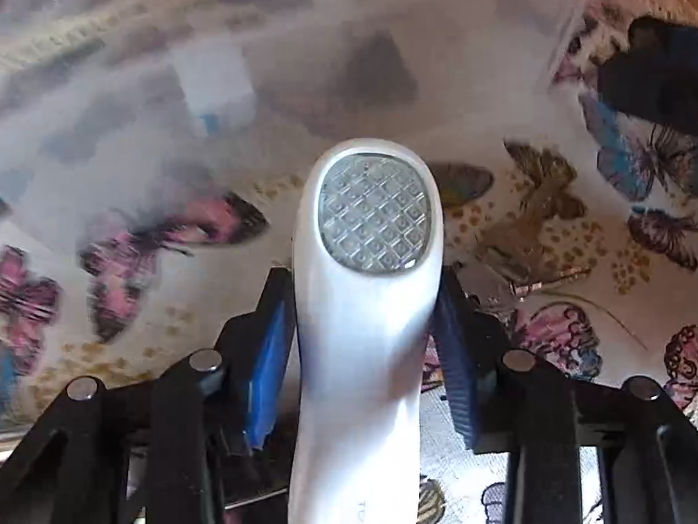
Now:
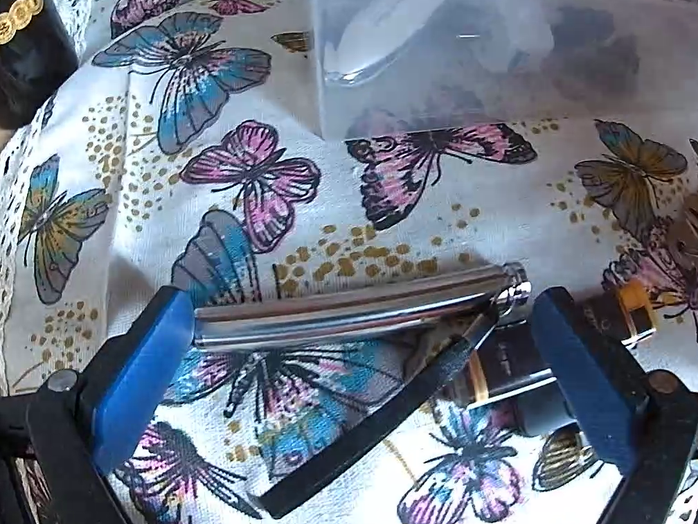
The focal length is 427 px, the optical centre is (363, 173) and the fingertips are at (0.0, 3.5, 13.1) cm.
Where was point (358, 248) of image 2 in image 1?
[88, 364]
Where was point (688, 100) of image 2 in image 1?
[509, 89]
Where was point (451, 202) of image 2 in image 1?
[165, 305]
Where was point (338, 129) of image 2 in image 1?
[68, 242]
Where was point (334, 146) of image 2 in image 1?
[68, 260]
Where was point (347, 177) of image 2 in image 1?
[79, 291]
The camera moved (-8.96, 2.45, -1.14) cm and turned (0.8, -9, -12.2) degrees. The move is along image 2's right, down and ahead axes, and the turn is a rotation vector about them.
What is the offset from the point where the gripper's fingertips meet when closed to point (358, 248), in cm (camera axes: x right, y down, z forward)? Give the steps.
In image 1: (88, 364)
Lens distortion: too large to triangulate
Depth ≈ 14.3 cm
Right of the camera = (x − centre x) × depth / focal length = (358 − 363) × 14.3 / 427 = -0.2 cm
Down from the camera = (y − centre y) × depth / focal length = (248 − 173) × 14.3 / 427 = 2.5 cm
Offset = (right, down, depth) − fingertips = (-0.2, 2.5, 14.3) − (0.0, 3.5, 13.1) = (-0.2, -1.0, 1.2) cm
Is that point where the fingertips would close? maybe
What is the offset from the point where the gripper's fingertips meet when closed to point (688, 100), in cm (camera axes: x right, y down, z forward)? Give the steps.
In image 1: (509, 89)
Lens distortion: too large to triangulate
Depth ≈ 19.7 cm
Right of the camera ≈ 19.3 cm
Down from the camera ≈ -4.3 cm
Offset = (right, down, depth) − fingertips = (19.3, -4.3, 19.7) − (0.0, 3.5, 13.1) = (19.3, -7.8, 6.6) cm
Is that point where the fingertips would close? no
